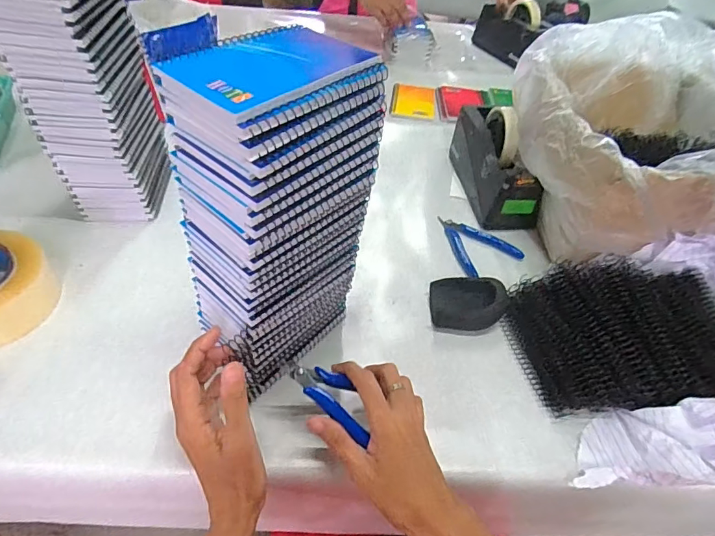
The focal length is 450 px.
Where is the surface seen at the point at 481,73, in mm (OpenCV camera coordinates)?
(264, -416, 960)

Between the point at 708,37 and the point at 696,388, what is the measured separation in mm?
516

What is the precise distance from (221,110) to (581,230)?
434 millimetres

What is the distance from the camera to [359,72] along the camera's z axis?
304 millimetres

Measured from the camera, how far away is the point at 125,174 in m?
0.533

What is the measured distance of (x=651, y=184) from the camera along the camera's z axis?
0.456 m

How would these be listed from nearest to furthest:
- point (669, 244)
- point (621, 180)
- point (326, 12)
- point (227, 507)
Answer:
point (227, 507) → point (621, 180) → point (669, 244) → point (326, 12)

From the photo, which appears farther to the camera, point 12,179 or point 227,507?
point 12,179

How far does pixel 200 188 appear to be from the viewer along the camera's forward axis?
31.6 centimetres

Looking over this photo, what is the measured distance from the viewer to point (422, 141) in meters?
0.768

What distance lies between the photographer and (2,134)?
64.0 cm

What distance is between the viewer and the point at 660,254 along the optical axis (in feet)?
1.738

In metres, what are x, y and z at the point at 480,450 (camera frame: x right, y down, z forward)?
(0.113, 0.169, 0.414)

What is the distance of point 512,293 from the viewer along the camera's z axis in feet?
1.720

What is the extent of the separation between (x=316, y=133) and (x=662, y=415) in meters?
0.413

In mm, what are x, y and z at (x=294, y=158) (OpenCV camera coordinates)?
(-40, -69, 284)

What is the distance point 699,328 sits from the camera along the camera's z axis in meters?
0.475

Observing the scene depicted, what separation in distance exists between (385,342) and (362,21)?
0.946m

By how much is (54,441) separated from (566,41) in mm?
722

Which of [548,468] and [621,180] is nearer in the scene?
[548,468]

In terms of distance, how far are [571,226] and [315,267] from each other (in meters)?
0.326

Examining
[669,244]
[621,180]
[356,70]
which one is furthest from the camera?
[669,244]

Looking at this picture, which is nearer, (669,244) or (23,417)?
(23,417)
